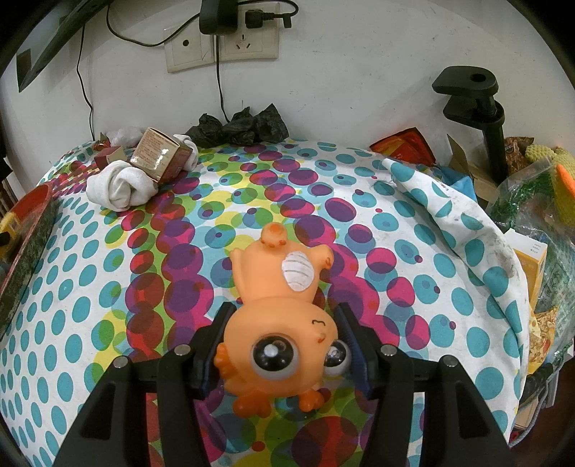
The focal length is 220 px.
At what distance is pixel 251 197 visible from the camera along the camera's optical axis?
7.61 inches

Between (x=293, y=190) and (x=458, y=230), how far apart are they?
15.0 cm

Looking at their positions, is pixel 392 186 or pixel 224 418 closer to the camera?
pixel 224 418

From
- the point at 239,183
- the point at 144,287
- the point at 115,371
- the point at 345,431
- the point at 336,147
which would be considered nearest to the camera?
the point at 115,371

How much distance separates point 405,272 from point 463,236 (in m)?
0.063

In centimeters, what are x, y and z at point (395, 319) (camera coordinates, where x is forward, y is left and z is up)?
(12.1, -7.0, -4.5)

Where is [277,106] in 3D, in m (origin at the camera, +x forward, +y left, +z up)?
(0.250, 0.008, 0.188)

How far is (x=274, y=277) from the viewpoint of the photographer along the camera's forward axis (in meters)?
0.093

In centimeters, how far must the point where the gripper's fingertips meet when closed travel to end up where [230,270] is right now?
4.6

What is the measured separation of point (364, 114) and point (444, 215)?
171 mm

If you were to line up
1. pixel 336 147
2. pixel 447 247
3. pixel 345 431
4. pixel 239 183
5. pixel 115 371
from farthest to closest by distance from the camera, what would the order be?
pixel 336 147 > pixel 239 183 > pixel 447 247 > pixel 345 431 > pixel 115 371

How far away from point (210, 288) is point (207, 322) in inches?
0.92

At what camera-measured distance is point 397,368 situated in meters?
0.061

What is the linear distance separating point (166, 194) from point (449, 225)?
264 millimetres

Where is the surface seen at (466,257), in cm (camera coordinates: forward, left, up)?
(14.1, -15.7, -0.8)

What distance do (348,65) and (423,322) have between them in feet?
0.900

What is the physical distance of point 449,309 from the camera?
0.399 ft

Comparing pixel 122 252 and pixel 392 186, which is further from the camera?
pixel 392 186

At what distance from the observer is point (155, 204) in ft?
0.631

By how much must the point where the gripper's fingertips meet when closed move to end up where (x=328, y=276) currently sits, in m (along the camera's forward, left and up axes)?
(0.013, -0.028, 0.018)

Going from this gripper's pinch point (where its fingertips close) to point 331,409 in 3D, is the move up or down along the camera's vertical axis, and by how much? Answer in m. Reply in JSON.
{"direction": "down", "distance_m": 0.046}

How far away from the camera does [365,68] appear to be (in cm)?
18.3

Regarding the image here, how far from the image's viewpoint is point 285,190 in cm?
20.0

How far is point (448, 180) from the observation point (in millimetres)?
212

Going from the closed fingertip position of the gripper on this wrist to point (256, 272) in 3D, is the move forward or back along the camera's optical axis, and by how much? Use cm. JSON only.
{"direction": "back", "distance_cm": 3.4}

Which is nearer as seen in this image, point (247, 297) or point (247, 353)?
point (247, 353)

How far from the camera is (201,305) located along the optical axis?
12.8 centimetres
